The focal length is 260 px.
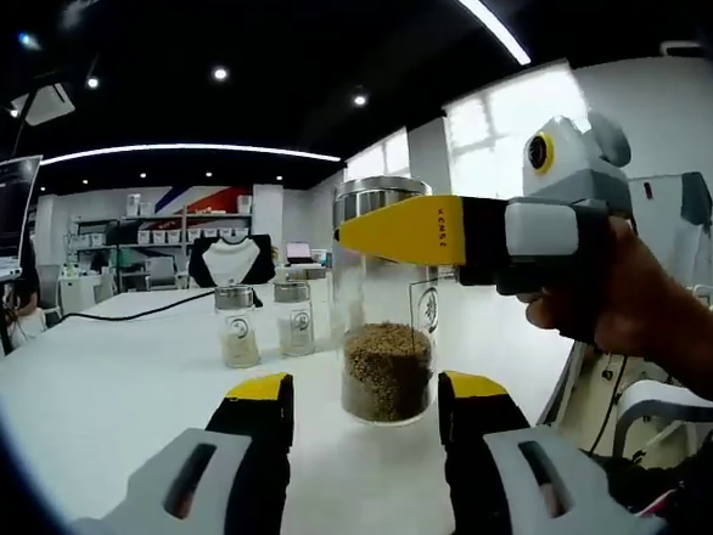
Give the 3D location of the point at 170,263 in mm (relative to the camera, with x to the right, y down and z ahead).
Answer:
(-3207, -60, 3564)

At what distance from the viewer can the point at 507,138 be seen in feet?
6.512

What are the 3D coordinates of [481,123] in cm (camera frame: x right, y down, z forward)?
(133.6, -156.4, 220.8)

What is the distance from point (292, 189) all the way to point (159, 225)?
308.0 centimetres

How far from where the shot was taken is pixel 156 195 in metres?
4.000

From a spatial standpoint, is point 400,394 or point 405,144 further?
point 405,144

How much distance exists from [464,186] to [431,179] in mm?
468

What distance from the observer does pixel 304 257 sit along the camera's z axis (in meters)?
3.392

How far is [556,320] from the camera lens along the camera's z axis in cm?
11.2

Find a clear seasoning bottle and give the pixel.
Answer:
(387, 338)

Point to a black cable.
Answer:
(132, 317)

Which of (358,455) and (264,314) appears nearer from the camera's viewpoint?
(358,455)

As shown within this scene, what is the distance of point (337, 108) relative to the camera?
307.7 cm

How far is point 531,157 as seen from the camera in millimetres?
128

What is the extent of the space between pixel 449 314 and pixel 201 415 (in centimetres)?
43.3

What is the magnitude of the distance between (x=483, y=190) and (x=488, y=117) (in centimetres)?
84.0

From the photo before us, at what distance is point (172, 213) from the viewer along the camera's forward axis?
411.3cm

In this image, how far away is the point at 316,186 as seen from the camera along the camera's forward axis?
5.471 m

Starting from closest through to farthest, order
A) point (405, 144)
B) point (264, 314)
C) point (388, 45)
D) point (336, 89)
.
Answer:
point (264, 314) < point (388, 45) < point (336, 89) < point (405, 144)

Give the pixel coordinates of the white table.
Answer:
[117,399]
